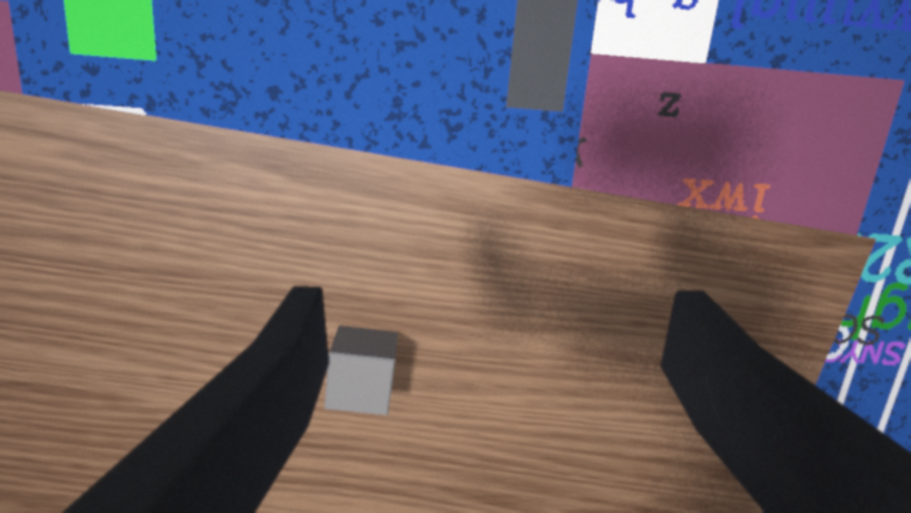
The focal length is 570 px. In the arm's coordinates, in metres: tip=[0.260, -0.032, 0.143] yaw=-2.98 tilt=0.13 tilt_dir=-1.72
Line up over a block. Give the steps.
Block: at (360, 371)
Spot straight below the gripper: (460, 189)
Offset right in the image ≈ -0.045 m
Offset up in the image ≈ -0.078 m
Image right, in the arm's axes = (cos(yaw), sin(yaw)) = (cos(-2.98), sin(-2.98)) = (-0.987, -0.161)
Image up, in the arm's axes = (-sin(yaw), cos(yaw)) = (0.161, -0.987)
Move = offset right * image right + offset up * image up = -0.045 * (-0.987, -0.161) + (-0.078) * (0.161, -0.987) = (0.032, 0.084) m
Goal = tip + move = (0.260, -0.032) + (0.032, 0.084) = (0.292, 0.052) m
Distance to move = sqrt(0.032^2 + 0.084^2) = 0.090 m
Lined up before moving (within 0.02 m)? 0.090 >= 0.02, so no
